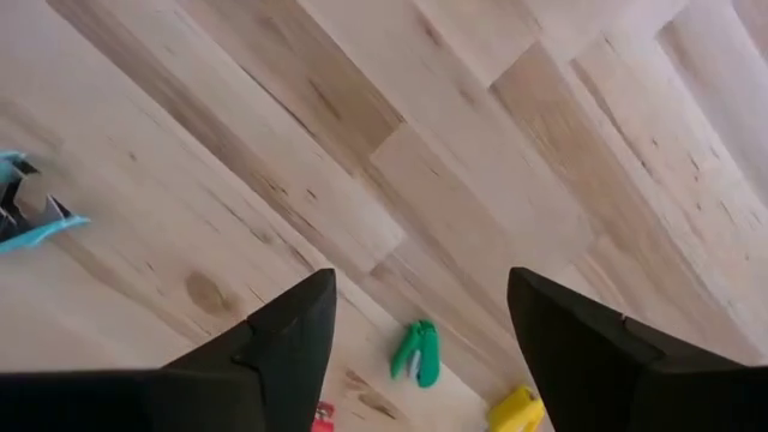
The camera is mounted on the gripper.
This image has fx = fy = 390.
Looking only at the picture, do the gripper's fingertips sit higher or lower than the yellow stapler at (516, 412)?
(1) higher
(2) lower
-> (1) higher
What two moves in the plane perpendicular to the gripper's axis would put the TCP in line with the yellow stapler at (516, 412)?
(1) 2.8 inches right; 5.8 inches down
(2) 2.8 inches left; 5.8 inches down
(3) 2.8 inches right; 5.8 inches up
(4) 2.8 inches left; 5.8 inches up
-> (1) 2.8 inches right; 5.8 inches down
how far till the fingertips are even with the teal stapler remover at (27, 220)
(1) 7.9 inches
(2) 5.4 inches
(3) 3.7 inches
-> (3) 3.7 inches
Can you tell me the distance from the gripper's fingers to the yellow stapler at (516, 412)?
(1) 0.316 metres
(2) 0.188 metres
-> (2) 0.188 metres
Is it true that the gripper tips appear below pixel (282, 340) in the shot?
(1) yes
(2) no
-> (2) no
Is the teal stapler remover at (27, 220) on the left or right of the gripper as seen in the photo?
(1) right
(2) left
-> (2) left
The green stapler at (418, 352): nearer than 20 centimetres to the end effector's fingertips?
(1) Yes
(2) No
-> (1) Yes
